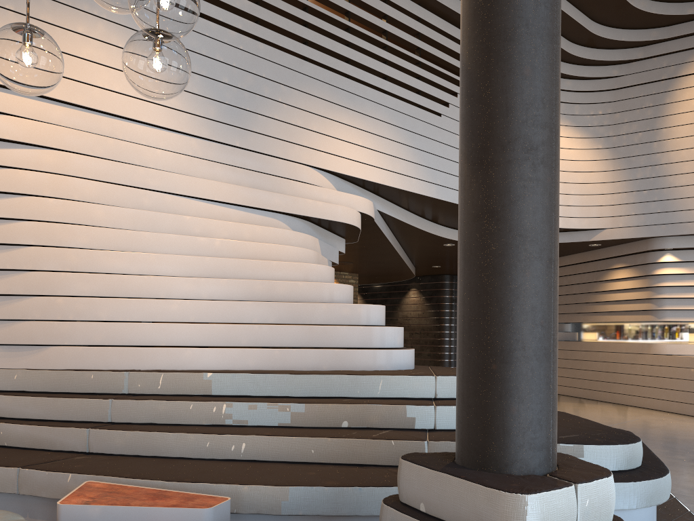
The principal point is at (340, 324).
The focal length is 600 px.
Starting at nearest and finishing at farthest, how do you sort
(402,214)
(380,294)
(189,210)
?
(189,210), (402,214), (380,294)

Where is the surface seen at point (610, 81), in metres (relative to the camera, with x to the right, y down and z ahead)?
(4.21, -3.79, 9.31)

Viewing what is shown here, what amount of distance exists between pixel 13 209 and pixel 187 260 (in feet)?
4.12

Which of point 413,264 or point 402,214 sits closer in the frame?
point 402,214

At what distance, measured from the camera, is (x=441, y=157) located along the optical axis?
7.51m

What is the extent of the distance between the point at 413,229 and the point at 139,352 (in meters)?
5.26

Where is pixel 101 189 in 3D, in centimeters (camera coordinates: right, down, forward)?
(-183, -104, 460)

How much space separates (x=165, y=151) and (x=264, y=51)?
153 centimetres

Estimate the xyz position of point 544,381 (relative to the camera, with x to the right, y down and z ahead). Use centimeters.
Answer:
(73, 20, 215)

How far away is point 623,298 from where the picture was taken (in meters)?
10.1

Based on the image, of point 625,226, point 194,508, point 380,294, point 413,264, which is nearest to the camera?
point 194,508

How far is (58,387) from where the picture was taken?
4302 mm

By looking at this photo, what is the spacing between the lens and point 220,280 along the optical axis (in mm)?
4714

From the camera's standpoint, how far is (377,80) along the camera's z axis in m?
6.71

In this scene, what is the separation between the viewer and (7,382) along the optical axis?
4.34 metres

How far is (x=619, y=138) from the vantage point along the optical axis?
9282mm

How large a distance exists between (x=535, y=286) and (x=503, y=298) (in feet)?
0.40

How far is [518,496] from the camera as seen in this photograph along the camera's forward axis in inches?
73.6

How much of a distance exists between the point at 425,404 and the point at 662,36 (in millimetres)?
7943

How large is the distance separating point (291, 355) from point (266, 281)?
27.7 inches

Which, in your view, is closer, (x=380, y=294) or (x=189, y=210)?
(x=189, y=210)

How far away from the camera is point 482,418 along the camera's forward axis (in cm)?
217
